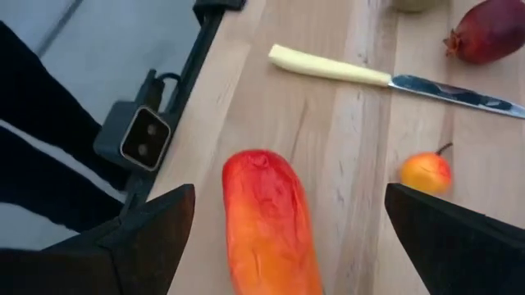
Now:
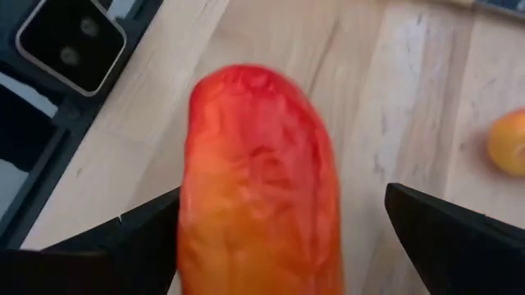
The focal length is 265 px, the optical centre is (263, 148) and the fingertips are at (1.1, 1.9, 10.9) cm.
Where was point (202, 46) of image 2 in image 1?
[219, 127]
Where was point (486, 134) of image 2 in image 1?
[403, 170]
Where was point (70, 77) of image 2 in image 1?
[143, 162]
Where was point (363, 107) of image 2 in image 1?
[327, 160]
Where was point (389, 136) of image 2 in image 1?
[345, 177]
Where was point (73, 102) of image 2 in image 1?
[138, 174]
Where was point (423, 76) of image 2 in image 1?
[363, 135]
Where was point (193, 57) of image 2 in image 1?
[214, 135]
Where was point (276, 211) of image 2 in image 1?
[276, 231]
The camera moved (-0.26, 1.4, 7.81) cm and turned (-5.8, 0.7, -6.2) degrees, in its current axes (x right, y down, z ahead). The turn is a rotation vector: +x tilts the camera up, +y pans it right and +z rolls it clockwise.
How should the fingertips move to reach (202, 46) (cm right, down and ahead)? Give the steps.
Match in image 1: (219, 127)
Lens distortion: small
Corrected for the turn = (219, 127) rotated by (5.8, -0.7, 6.2) degrees = (219, 95)
Shift in y = 95 - 46 = 49 px
Pixels from centre = 95 - 148 = -53 px
Depth = (focal length × move down - pixels from centre × move ahead) / shift = (265 × 1.4 - (-53) × 7.81) / 49 = (371 - (-413.93)) / 49 = 784.93 / 49 = 16.0 cm
Right of the camera = (x - centre x) × depth / focal length = (202 - 263) × 16.0 / 265 = -3.7 cm
Down from the camera = (y - centre y) × depth / focal length = (46 - 148) × 16.0 / 265 = -6.2 cm
From the fingertips = (right, down, depth) - fingertips = (-3.7, -6.2, 16.0) - (1.1, 1.9, 10.9) = (-4.8, -8.1, 5.1) cm
Would the fingertips close on that exact spot? no
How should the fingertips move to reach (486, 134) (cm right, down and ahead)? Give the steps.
Match in image 1: (403, 170)
Lens distortion: small
Corrected for the turn = (403, 170) rotated by (5.8, -0.7, 6.2) degrees = (396, 158)
Shift in x = 396 - 486 = -90 px
Pixels from centre = 396 - 263 = 133 px
Depth = (focal length × move right - pixels from centre × move ahead) / shift = (265 × (-0.26) - 133 × 7.81) / (-90) = (-68.9 - 1038.73) / (-90) = -1107.63 / (-90) = 12.3 cm
Right of the camera ≈ 10.5 cm
Down from the camera ≈ -0.6 cm
From the fingertips = (right, down, depth) - fingertips = (10.5, -0.6, 12.3) - (1.1, 1.9, 10.9) = (9.4, -2.5, 1.4) cm
Would the fingertips close on that exact spot? no
